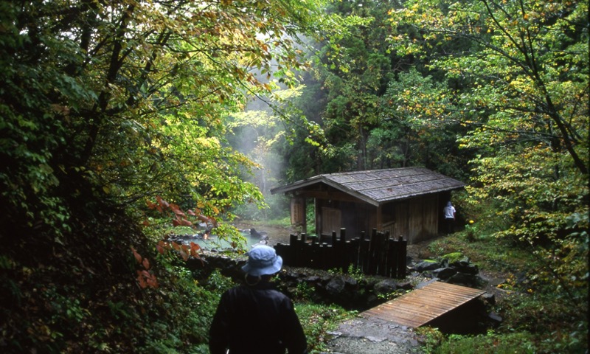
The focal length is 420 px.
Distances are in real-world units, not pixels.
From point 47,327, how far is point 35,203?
1509mm

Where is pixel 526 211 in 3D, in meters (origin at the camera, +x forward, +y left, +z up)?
(7.36, -4.09, -0.61)

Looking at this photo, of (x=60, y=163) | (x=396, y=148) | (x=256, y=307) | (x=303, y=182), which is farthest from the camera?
(x=396, y=148)

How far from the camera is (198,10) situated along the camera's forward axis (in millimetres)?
6012

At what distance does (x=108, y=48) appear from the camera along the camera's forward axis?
6.78m

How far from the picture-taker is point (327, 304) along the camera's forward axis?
10836mm

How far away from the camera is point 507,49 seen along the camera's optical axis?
9.38 m

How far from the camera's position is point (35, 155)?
3861mm

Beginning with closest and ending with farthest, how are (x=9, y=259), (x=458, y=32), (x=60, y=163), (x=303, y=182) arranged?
(x=9, y=259), (x=60, y=163), (x=458, y=32), (x=303, y=182)

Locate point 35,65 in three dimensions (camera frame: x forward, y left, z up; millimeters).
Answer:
(4590, 2860, 1233)

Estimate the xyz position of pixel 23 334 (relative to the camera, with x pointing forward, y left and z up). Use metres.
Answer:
(3.83, 2.49, -1.45)

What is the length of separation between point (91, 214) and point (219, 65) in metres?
2.84

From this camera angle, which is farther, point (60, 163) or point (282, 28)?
point (282, 28)

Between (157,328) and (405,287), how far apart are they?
6937 mm

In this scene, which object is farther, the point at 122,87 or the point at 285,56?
the point at 285,56

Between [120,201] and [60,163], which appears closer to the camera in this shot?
[60,163]

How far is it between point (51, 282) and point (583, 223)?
18.1ft

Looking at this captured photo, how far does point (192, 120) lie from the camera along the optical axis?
897 cm

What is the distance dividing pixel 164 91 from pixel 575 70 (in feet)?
28.3

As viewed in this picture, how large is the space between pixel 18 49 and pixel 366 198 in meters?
13.0

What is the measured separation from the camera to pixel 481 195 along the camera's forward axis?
46.4 feet

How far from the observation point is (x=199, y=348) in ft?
19.3

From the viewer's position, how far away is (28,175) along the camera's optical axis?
13.0ft
